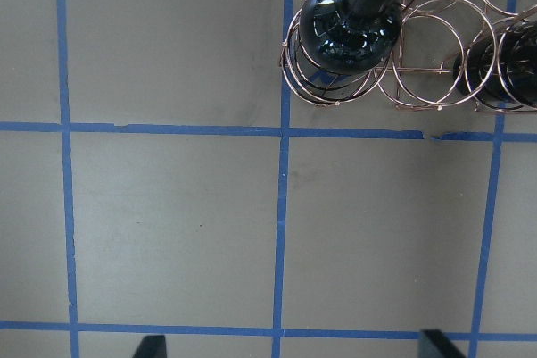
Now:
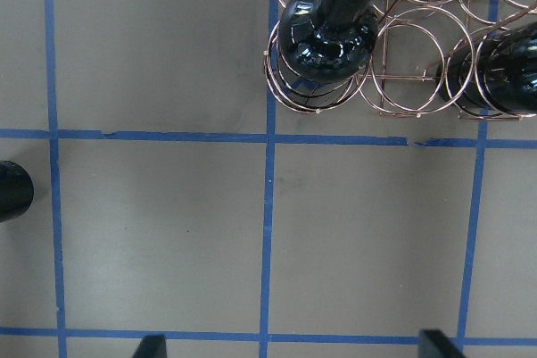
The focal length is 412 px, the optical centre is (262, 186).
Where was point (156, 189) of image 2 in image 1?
[169, 183]
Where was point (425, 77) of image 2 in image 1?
[442, 69]
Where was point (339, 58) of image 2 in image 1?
[362, 49]
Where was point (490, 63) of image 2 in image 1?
[513, 55]
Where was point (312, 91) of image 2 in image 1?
[330, 84]
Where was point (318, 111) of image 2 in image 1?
[337, 103]
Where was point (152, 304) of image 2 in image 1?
[164, 299]
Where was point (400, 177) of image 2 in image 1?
[416, 171]
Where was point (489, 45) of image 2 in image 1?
[511, 37]
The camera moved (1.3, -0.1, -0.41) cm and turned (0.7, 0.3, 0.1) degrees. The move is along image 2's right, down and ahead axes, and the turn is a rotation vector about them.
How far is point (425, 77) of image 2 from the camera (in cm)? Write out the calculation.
Same point in image 1: (442, 69)
Lens distortion: small
Corrected for the turn = (442, 69) rotated by (-0.7, -0.3, -0.1) degrees = (439, 74)
Parallax in x = 439 - 425 = 14 px
Pixels from centre = 439 - 262 = 177 px
Depth = (focal length * move right - pixels from centre * move ahead) / parallax = (412 * 1.3 - 177 * (-0.41)) / 14 = (535.6 - (-72.57)) / 14 = 608.17 / 14 = 43.4 cm
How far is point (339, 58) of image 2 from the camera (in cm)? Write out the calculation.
Same point in image 1: (362, 49)
Lens distortion: small
Corrected for the turn = (362, 49) rotated by (-0.7, -0.3, -0.1) degrees = (359, 55)
Parallax in x = 359 - 339 = 20 px
Pixels from centre = 359 - 262 = 97 px
Depth = (focal length * move right - pixels from centre * move ahead) / parallax = (412 * 1.3 - 97 * (-0.41)) / 20 = (535.6 - (-39.77)) / 20 = 575.37 / 20 = 28.8 cm
